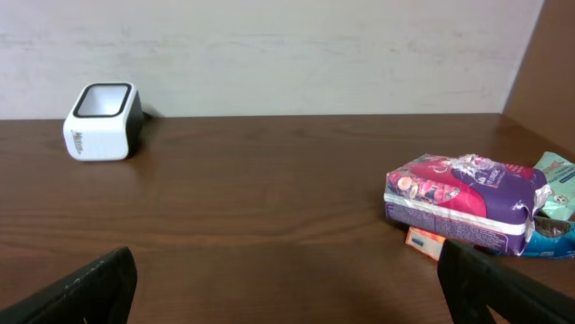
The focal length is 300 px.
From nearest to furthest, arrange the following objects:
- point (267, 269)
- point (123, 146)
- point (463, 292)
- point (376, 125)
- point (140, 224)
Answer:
point (463, 292), point (267, 269), point (140, 224), point (123, 146), point (376, 125)

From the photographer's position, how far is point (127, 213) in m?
0.352

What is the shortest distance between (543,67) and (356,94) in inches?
13.01

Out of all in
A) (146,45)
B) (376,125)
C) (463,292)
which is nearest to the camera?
(463,292)

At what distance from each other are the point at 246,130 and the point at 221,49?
0.479ft

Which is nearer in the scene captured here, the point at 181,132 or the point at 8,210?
the point at 8,210

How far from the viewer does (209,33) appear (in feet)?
1.648

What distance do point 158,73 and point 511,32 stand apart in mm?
645

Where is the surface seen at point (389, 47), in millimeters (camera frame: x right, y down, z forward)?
(186, -207, 548)

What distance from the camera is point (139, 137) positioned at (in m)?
0.513

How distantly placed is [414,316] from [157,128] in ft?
1.616

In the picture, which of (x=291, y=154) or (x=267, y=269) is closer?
(x=267, y=269)

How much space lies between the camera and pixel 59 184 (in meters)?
0.396

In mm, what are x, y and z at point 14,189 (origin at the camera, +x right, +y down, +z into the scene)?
(-356, 36, 381)

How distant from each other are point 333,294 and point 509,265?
186 mm

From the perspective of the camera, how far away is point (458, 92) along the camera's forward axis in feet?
1.993

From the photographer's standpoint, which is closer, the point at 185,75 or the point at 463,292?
the point at 463,292

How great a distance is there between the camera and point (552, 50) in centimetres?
52.7

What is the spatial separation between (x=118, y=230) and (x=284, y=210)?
18.9cm

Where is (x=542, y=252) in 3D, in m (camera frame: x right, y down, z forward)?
(0.253, 0.090, 0.302)

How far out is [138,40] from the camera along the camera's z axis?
19.56 inches

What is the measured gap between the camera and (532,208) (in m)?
0.270

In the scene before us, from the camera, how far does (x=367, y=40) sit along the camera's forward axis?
0.536 metres
